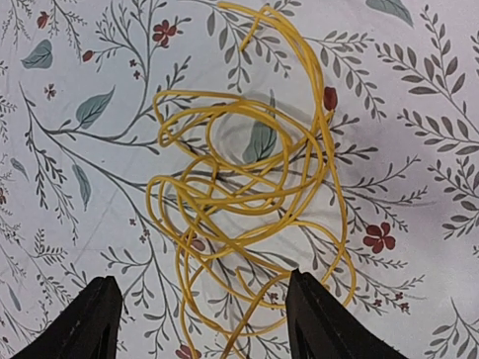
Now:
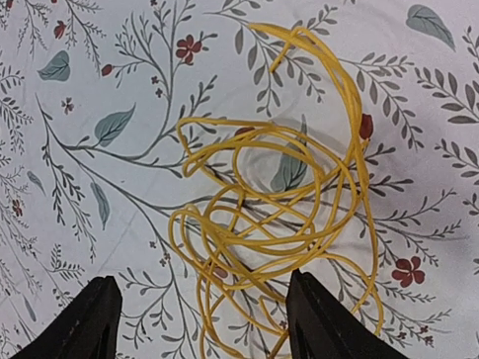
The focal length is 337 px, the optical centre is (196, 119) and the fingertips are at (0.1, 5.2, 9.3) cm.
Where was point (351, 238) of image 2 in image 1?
[321, 206]
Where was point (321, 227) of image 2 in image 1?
[292, 196]
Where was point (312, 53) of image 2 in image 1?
[279, 33]
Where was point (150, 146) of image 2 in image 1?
[129, 126]
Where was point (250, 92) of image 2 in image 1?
[221, 70]
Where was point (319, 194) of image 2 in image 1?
[288, 164]
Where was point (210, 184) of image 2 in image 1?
[186, 159]
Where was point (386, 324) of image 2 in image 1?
[361, 291]
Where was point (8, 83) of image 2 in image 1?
out of view
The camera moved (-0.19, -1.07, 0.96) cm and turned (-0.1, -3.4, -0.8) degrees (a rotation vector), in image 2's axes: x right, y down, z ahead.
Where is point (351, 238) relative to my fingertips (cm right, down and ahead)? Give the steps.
Same point in image 1: (321, 206)
Lens distortion: too large to triangulate
Depth by eye ~ 12.1 cm
Right of the camera ~ 6.2 cm
Down from the camera ~ 4.8 cm
Offset = (right, down, depth) - fingertips = (6.2, 4.8, 12.1) - (0.1, 5.2, 9.3) = (6.1, -0.4, 2.8) cm
If I closed now, would that point be between the fingertips? no
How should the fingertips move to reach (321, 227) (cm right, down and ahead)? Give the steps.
Same point in image 1: (292, 196)
Lens distortion: too large to triangulate
Depth by eye ~ 12.7 cm
Right of the camera ~ 5.1 cm
Down from the camera ~ 4.4 cm
Offset = (right, down, depth) - fingertips = (5.1, 4.4, 12.7) - (0.1, 5.2, 9.3) = (5.0, -0.8, 3.4) cm
If I closed now, would that point be between the fingertips? no
